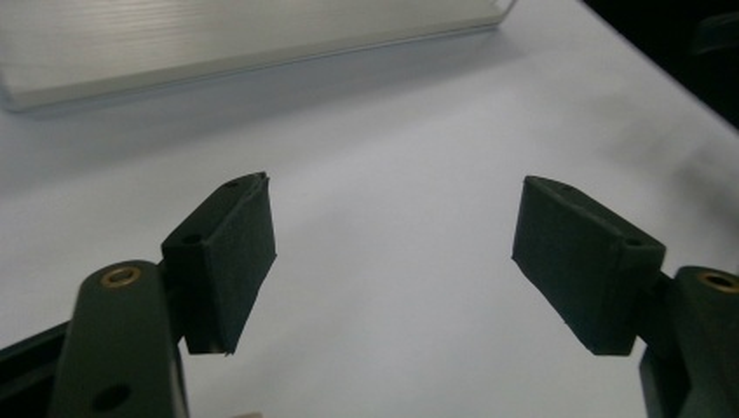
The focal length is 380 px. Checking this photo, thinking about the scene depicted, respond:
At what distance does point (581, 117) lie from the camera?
0.343 m

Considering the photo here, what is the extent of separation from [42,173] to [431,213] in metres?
0.196

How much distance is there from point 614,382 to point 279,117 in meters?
0.246

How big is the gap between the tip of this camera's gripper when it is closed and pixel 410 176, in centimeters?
13.6

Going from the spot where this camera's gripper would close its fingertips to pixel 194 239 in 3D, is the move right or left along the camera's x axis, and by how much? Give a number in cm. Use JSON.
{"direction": "left", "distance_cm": 4.0}

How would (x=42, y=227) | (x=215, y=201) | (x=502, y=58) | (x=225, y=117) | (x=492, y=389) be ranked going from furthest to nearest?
(x=502, y=58), (x=225, y=117), (x=492, y=389), (x=42, y=227), (x=215, y=201)

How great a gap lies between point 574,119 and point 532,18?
0.508 ft

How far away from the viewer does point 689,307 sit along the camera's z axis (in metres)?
0.063

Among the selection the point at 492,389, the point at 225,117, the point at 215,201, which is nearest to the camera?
the point at 215,201

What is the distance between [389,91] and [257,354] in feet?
0.649

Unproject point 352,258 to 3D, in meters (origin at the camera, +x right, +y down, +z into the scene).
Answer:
(-0.009, 0.026, 0.198)

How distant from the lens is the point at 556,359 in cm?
20.5

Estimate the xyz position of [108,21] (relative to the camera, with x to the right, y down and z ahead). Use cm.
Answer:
(-14.4, -10.4, 20.8)

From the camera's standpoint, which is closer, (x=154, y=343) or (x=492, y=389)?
(x=154, y=343)

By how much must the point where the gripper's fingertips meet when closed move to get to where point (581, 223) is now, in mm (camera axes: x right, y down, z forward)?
(43, 8, -23)

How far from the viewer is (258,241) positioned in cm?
9.9

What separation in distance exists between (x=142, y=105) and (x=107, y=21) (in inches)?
2.06

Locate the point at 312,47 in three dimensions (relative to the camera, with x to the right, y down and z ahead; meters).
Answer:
(-0.039, -0.110, 0.257)

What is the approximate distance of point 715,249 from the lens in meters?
0.306

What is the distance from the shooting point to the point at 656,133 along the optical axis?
14.76 inches

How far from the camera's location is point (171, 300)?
0.239 ft

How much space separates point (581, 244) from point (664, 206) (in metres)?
0.305

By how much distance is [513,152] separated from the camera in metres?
0.285

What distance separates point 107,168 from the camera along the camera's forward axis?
0.180 metres

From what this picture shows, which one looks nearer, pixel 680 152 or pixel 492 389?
pixel 492 389

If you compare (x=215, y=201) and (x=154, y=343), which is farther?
(x=215, y=201)

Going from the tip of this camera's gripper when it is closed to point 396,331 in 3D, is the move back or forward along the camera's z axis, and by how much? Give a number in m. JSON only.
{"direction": "forward", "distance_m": 0.077}
